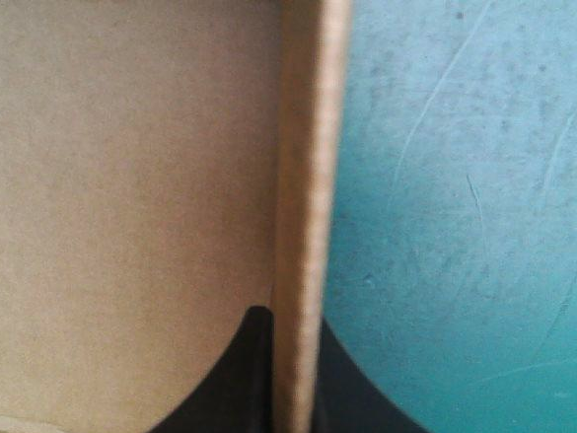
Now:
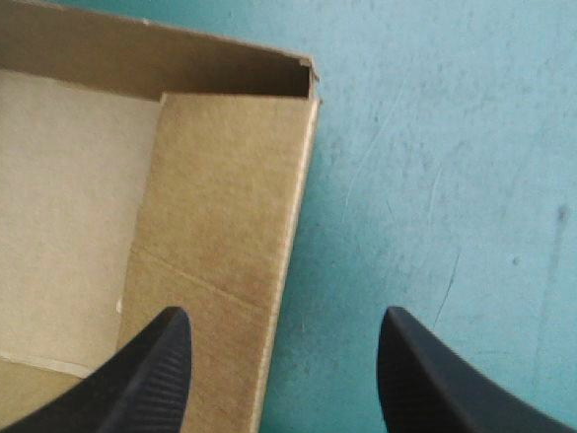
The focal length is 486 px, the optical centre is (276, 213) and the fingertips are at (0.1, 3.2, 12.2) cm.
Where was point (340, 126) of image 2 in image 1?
[391, 30]
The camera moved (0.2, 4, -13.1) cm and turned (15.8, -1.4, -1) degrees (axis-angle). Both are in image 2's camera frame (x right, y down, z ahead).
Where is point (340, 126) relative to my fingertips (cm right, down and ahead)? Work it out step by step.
Same point in image 1: (391, 30)
Lens distortion: small
Without the rotation = (391, 30) rotated by (-15.8, 1.4, 1) degrees = (398, 173)
Shift in x = 398 - 340 = 58 px
Pixels from centre = 398 - 276 = 122 px
Depth = (focal length * move right - pixels from centre * move ahead) / shift = (486 * 0.2 - 122 * (-13.1)) / 58 = (97.2 - (-1598.2)) / 58 = 1695.4 / 58 = 29.2 cm
Right of the camera = (x - centre x) * depth / focal length = (340 - 276) * 29.2 / 486 = 3.8 cm
Down from the camera = (y - centre y) * depth / focal length = (126 - 213) * 29.2 / 486 = -5.2 cm
Offset = (right, down, depth) - fingertips = (3.8, -5.2, 29.2) - (0.1, 3.2, 12.2) = (3.7, -8.4, 17.0) cm
If I closed now, would that point be between the fingertips? no
